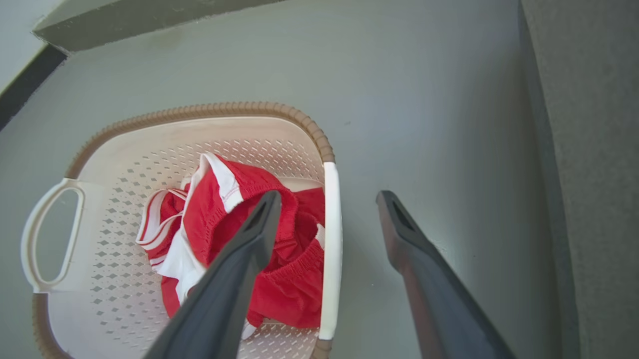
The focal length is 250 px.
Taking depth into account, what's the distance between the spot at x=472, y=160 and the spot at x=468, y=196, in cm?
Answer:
About 4.2 cm.
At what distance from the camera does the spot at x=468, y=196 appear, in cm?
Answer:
About 27.3 cm.
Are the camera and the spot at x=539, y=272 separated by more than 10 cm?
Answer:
Yes.
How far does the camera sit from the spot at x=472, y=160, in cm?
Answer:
About 28.0 cm.
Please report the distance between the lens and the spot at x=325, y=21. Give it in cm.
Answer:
About 38.0 cm.
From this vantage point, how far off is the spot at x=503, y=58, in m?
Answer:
About 0.297 m.
